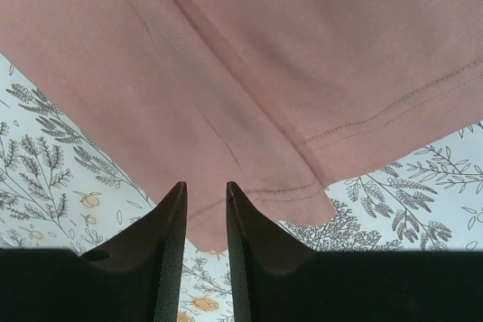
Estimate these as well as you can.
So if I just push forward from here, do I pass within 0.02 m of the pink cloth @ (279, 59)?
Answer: No
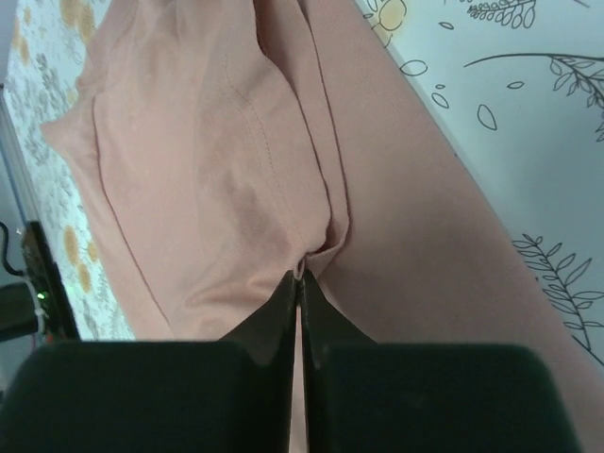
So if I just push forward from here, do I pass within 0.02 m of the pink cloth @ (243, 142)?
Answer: No
